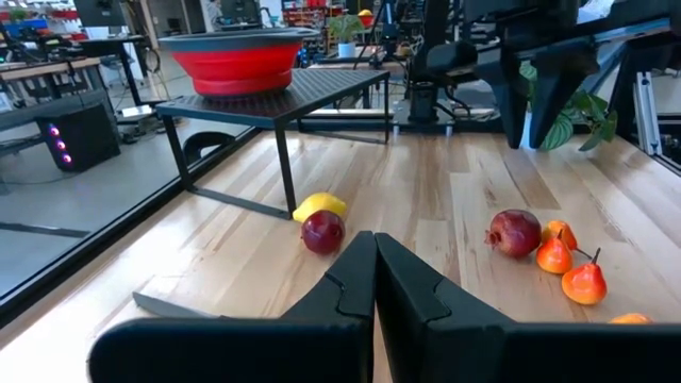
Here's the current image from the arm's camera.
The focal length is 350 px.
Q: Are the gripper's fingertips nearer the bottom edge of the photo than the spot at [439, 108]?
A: Yes
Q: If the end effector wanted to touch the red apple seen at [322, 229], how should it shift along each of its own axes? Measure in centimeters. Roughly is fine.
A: Left 3 centimeters, then down 11 centimeters, then forward 24 centimeters
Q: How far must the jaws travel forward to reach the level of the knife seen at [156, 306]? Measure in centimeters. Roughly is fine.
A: Approximately 17 centimeters
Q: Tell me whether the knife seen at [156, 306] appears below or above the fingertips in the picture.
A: Below
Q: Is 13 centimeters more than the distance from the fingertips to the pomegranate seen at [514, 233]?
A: No
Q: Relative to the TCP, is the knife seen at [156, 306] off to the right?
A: No
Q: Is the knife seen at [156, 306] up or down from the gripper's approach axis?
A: Down
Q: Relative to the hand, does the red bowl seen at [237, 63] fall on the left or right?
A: Left
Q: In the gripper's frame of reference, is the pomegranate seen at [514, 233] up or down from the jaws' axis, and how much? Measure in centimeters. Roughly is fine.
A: Down 10 centimeters
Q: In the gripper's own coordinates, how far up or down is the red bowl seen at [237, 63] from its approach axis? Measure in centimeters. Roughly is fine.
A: Up 6 centimeters
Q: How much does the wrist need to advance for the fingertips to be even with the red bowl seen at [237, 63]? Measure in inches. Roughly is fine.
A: Approximately 14 inches
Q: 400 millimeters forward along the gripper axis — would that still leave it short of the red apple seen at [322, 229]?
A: No
